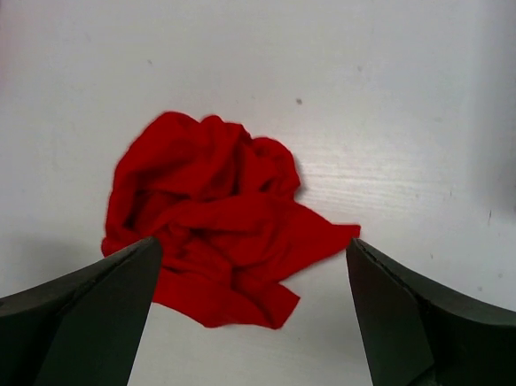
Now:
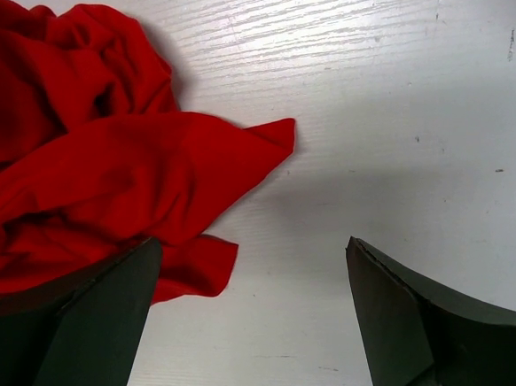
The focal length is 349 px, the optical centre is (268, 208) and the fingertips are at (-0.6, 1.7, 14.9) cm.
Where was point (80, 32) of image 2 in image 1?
[266, 149]
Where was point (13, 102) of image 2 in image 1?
[229, 172]
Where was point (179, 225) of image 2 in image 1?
[272, 269]
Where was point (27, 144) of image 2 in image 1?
[223, 194]
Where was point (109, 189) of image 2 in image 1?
[250, 230]
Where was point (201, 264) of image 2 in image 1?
[270, 304]
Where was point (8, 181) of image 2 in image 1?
[209, 207]
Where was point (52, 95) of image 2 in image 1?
[246, 174]
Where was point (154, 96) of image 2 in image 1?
[289, 190]
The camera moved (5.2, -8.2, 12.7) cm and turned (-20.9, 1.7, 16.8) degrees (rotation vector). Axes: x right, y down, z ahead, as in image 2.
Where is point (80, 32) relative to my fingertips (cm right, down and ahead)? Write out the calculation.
Match in image 1: (266, 149)
Lens distortion: small
Without the rotation = (266, 149) rotated by (20.9, -1.7, -16.8) degrees = (215, 10)
Parallax in x = 215 - 80 = 135 px
Pixels from centre = 215 - 268 = -53 px
Depth = (focal length · move right - pixels from centre · move ahead) / parallax = (349 · 5.2 - (-53) · 12.7) / 135 = (1814.8 - (-673.1)) / 135 = 2487.9 / 135 = 18.4 cm
Right of the camera ≈ -10.1 cm
Down from the camera ≈ -9.4 cm
Offset = (right, down, depth) - fingertips = (-10.1, -9.4, 18.4) - (-0.6, 1.7, 14.9) = (-9.5, -11.1, 3.5) cm
Would closing now pinch that exact spot? no
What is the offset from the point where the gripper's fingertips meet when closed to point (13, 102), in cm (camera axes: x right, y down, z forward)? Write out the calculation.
Match in image 1: (229, 172)
Lens distortion: small
Without the rotation = (229, 172) rotated by (20.9, -1.7, -16.8) degrees = (184, 50)
Parallax in x = 184 - 13 = 171 px
Pixels from centre = 184 - 268 = -84 px
Depth = (focal length · move right - pixels from centre · move ahead) / parallax = (349 · 5.2 - (-84) · 12.7) / 171 = (1814.8 - (-1066.8)) / 171 = 2881.6 / 171 = 16.9 cm
Right of the camera ≈ -12.6 cm
Down from the camera ≈ -5.2 cm
Offset = (right, down, depth) - fingertips = (-12.6, -5.2, 16.9) - (-0.6, 1.7, 14.9) = (-12.0, -6.9, 2.0) cm
Would closing now pinch that exact spot? no
